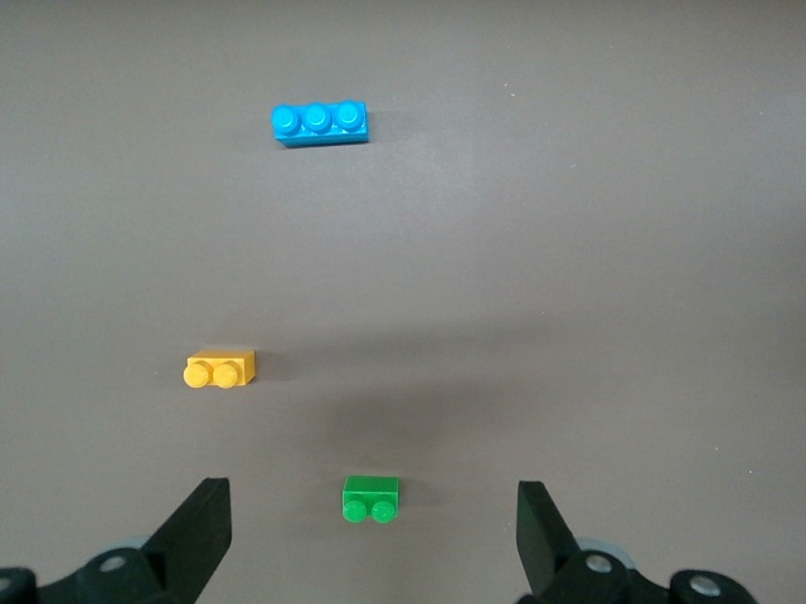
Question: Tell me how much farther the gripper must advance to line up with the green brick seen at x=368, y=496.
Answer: 37.5 cm more.

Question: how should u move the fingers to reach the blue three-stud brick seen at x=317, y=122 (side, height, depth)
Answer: 7.9 cm to the left, 21.8 cm up and 34.1 cm forward to get there.

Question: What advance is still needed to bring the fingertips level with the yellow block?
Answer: It's 35.4 cm.

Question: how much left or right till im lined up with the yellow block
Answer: Looks like 18.8 cm to the left.

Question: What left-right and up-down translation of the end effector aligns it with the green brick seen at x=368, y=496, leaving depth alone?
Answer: 3.4 cm to the left and 18.7 cm down in the gripper's frame.

